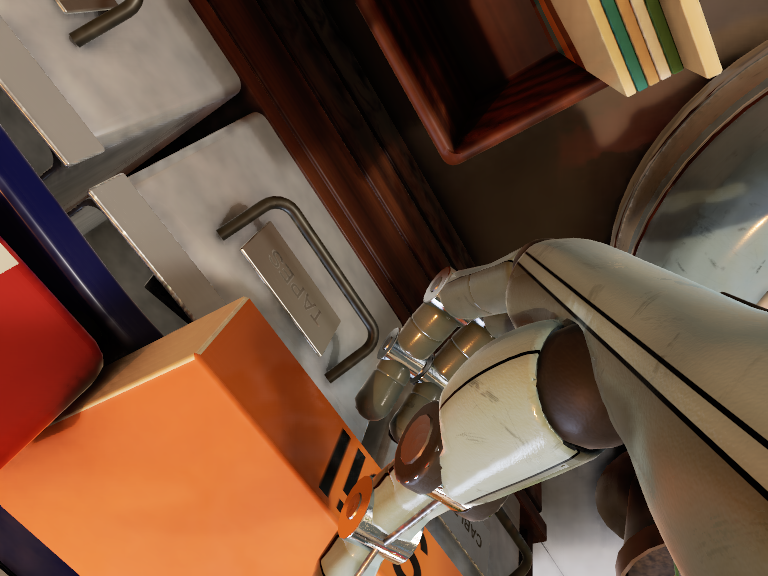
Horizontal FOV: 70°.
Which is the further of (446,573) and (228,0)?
(228,0)

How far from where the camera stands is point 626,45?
0.242 meters

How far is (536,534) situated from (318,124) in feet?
1.411

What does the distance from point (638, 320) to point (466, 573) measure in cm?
34.7

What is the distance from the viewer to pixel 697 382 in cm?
7.0

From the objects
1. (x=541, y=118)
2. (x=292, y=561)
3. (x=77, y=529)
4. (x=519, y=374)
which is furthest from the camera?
(x=541, y=118)

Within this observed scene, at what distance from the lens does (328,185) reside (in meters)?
0.422

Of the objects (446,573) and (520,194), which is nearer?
(446,573)

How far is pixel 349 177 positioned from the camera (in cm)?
45.4

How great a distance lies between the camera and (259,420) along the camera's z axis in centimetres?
17.2

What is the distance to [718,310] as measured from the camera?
0.082 meters

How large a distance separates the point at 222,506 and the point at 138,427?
4.2 centimetres

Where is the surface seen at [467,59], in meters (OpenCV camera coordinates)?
(0.084, -0.230, 0.549)

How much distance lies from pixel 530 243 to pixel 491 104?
0.376 meters

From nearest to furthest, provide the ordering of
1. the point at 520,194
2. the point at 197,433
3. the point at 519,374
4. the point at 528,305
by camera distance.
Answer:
the point at 519,374 < the point at 528,305 < the point at 197,433 < the point at 520,194

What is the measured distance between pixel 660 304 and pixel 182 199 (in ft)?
0.799

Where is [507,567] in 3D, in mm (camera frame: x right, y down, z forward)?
(99, 223, 435)

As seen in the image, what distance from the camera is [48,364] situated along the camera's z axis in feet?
0.609

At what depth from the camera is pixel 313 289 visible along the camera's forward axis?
34.3cm

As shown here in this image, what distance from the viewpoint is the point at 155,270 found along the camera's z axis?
0.244 meters

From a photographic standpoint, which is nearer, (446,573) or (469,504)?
(469,504)

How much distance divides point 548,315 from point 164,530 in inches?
6.99

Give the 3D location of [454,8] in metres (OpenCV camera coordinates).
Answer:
(0.068, -0.271, 0.529)
